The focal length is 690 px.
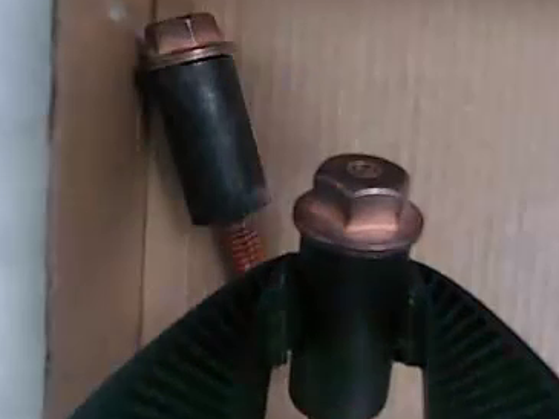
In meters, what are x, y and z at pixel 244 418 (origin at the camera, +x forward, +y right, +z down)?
(0.096, -0.004, 0.028)

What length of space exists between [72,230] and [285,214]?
0.05 meters

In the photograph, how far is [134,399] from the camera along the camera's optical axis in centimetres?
9.5

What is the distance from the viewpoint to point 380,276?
0.385 feet

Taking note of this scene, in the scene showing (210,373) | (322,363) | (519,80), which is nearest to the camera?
(210,373)

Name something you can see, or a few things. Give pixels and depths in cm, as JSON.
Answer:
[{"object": "cardboard box", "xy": [523, 101], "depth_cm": 15.9}, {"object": "sleeved bolt", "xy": [357, 208], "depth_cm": 11.3}]

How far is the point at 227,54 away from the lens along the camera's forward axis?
0.15 meters

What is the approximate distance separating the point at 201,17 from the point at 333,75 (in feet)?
0.11

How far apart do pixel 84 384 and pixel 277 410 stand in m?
0.05

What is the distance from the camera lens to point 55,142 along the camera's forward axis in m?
0.12

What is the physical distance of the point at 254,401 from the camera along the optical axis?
102 mm

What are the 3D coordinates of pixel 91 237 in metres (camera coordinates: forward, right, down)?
(0.142, -0.036, 0.005)

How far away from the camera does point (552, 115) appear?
15.9 cm

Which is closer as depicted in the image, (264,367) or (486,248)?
(264,367)

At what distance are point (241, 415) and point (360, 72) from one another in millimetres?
92

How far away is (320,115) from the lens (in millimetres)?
163

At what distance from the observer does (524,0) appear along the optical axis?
15.5cm

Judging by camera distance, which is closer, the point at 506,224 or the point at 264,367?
the point at 264,367
